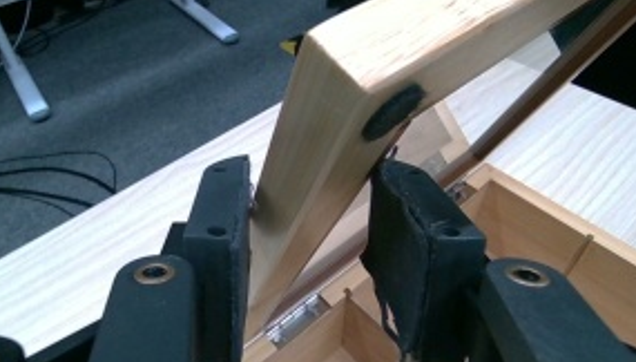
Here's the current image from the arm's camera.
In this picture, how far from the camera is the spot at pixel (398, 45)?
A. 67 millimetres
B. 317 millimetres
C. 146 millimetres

A

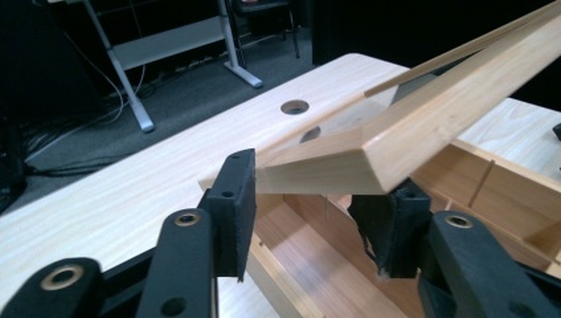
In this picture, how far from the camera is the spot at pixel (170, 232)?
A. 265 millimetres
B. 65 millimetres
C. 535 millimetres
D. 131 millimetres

B

